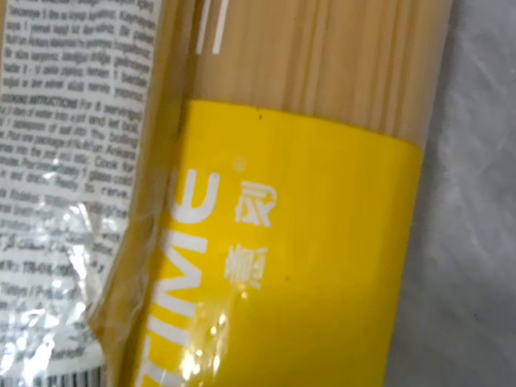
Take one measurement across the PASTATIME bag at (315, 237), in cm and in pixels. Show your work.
True span: about 5.9 cm
Edge pixels: (164, 211), (405, 253)
Apparent span = sqrt((405 - 164)^2 + (253 - 211)^2) = 245 px
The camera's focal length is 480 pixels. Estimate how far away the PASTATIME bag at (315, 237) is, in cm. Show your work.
Distance = focal length * true span / apparent span = 480 * 5.9 / 245 = 11.6 cm
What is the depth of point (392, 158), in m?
0.111
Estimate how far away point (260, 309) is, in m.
0.107
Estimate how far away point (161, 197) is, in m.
0.111
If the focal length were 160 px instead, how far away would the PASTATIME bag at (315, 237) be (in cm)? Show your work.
Distance = focal length * true span / apparent span = 160 * 5.9 / 245 = 3.9 cm
